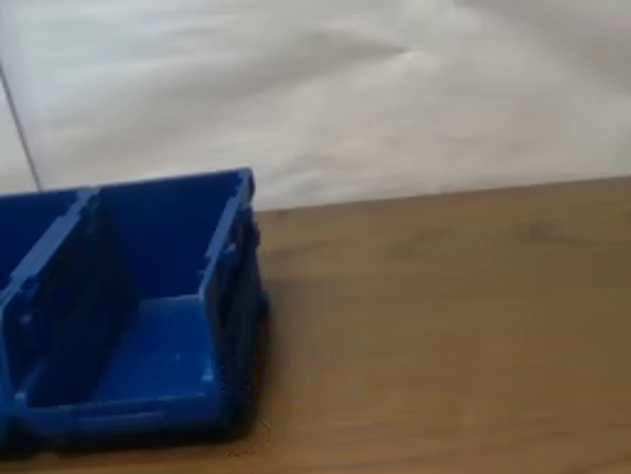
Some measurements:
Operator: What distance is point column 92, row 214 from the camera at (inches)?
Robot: 18.5 in.
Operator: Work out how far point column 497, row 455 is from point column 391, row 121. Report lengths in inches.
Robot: 12.0 in.
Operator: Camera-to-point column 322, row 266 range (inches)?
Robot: 21.3 in.
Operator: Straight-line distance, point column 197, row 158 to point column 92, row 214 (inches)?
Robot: 6.3 in.
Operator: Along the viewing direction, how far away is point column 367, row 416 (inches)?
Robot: 15.3 in.
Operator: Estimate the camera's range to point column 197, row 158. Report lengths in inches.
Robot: 24.4 in.
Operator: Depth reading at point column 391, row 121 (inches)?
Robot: 23.4 in.
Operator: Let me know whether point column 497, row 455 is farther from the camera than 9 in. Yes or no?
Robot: Yes.
